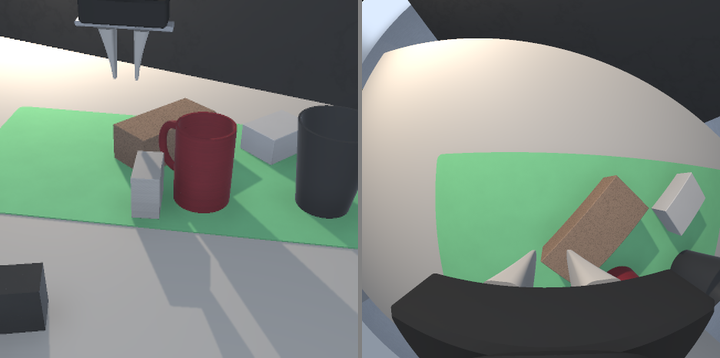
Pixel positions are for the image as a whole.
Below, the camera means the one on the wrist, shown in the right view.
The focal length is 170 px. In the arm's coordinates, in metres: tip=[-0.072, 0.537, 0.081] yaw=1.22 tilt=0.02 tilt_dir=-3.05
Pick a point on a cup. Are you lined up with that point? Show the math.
Cup: at (705, 272)
Where the gripper would land: (551, 226)
Offset right in the picture ~ 0.221 m
Offset up in the picture ~ -0.074 m
Picture right, in the arm's axes = (cos(yaw), sin(yaw)) = (cos(1.22), sin(1.22)) = (0.344, 0.939)
Picture up, in the arm's axes = (-sin(yaw), cos(yaw)) = (-0.939, 0.344)
Move = offset right * picture right + offset up * picture up = 0.221 * (0.344, 0.939) + (-0.074) * (-0.939, 0.344) = (0.146, 0.182) m
Target = tip + move = (-0.072, 0.537) + (0.146, 0.182) = (0.074, 0.719) m
Length of the move = sqrt(0.146**2 + 0.182**2) = 0.233 m
Lined up (within 0.02 m)? 0.233 >= 0.02, so no
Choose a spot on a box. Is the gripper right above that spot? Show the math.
Box: at (595, 225)
Where the gripper would land: (551, 226)
Offset right in the picture ~ 0.049 m
Offset up in the picture ~ 0.011 m
Picture right, in the arm's axes = (cos(yaw), sin(yaw)) = (cos(1.22), sin(1.22)) = (0.344, 0.939)
Picture up, in the arm's axes = (-sin(yaw), cos(yaw)) = (-0.939, 0.344)
Move = offset right * picture right + offset up * picture up = 0.049 * (0.344, 0.939) + 0.011 * (-0.939, 0.344) = (0.007, 0.050) m
Target = tip + move = (-0.072, 0.537) + (0.007, 0.050) = (-0.065, 0.587) m
Length of the move = sqrt(0.007**2 + 0.050**2) = 0.050 m
Lined up (within 0.02 m)? 0.050 >= 0.02, so no
